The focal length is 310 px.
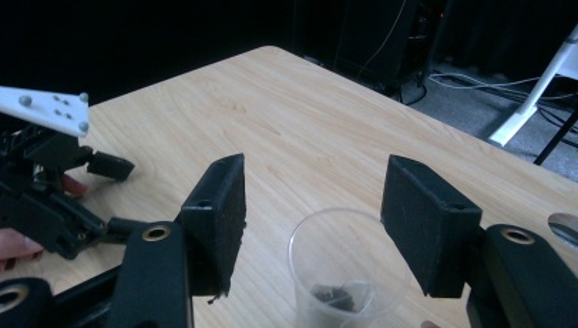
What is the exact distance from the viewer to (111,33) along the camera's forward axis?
83.8cm

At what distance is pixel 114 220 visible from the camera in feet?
0.813

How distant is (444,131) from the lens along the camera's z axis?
0.434 meters

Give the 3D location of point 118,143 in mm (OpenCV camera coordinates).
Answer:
(-214, -26, 384)

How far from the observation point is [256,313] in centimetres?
24.1

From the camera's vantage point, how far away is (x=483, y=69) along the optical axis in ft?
6.149

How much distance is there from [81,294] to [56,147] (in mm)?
207

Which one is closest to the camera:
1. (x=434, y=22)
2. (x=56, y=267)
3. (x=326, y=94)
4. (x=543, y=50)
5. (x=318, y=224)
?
(x=318, y=224)

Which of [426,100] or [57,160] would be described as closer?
[57,160]

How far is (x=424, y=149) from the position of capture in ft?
1.321

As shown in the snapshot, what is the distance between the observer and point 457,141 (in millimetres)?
418

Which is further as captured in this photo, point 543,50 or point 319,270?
point 543,50

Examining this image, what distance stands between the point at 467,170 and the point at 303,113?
22.4 centimetres

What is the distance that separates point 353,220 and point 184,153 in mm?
247

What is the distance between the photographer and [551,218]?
33.3 centimetres

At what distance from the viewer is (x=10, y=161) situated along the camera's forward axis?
0.209 meters

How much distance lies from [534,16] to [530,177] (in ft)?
5.711

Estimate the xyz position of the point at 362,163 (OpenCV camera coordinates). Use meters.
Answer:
(0.089, -0.001, 0.378)

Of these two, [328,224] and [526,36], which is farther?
[526,36]

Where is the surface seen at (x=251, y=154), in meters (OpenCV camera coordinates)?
(-0.046, -0.011, 0.379)

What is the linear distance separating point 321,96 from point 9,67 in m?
0.716

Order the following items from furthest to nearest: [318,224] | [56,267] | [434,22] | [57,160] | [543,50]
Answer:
[543,50] > [434,22] > [56,267] > [57,160] > [318,224]

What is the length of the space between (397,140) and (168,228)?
15.30 inches
